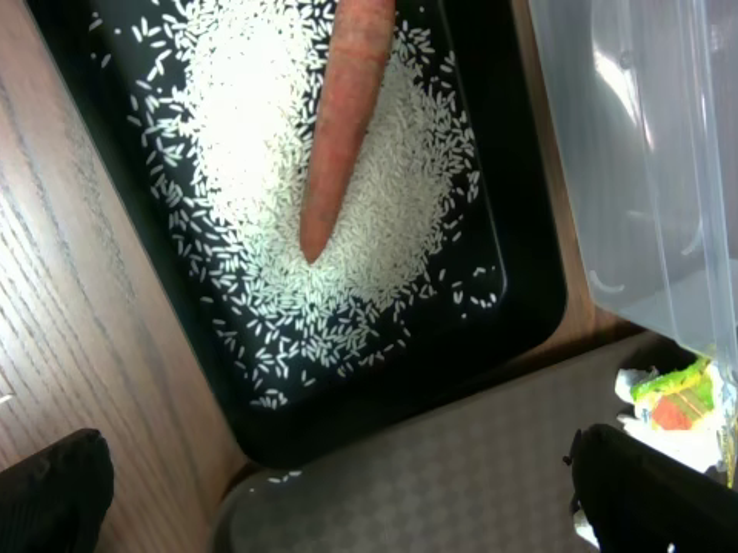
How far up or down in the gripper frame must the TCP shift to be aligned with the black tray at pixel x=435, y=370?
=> down by 10.2 centimeters
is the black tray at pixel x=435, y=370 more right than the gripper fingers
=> yes
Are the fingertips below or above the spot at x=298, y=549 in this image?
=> above
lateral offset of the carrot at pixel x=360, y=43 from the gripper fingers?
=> right by 0.9 centimeters
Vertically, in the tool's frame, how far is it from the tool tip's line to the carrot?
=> up by 6.8 centimeters
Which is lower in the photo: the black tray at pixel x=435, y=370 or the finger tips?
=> the finger tips
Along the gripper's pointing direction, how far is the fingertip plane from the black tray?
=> about 16.4 centimeters
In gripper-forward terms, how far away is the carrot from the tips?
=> about 16.7 centimeters
